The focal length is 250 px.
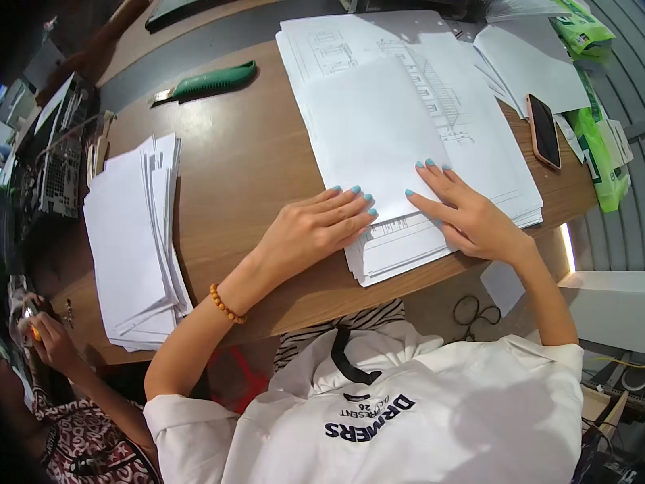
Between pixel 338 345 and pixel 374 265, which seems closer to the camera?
pixel 374 265

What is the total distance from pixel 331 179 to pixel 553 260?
1636 mm

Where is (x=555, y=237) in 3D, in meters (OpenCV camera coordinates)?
(1.427, -0.036, 1.034)

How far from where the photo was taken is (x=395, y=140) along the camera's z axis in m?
0.277

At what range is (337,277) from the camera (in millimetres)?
276

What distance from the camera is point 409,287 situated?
27.8cm

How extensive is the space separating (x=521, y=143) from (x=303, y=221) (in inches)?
14.87

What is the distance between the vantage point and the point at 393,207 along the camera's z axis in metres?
0.276

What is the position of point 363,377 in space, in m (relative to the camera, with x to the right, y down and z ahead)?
(0.060, 0.213, 0.348)

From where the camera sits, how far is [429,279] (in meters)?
0.279

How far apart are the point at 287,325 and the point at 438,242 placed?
0.205m

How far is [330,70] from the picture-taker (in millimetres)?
290

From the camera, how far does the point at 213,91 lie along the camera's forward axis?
294 millimetres

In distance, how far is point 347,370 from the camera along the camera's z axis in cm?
35.8

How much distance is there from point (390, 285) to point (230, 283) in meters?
0.175

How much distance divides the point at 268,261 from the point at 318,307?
0.081 meters

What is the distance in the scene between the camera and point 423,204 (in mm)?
268

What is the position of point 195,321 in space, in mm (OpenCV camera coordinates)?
(-133, 80, 225)

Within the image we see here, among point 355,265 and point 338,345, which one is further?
point 338,345

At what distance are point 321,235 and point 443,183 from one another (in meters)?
0.162
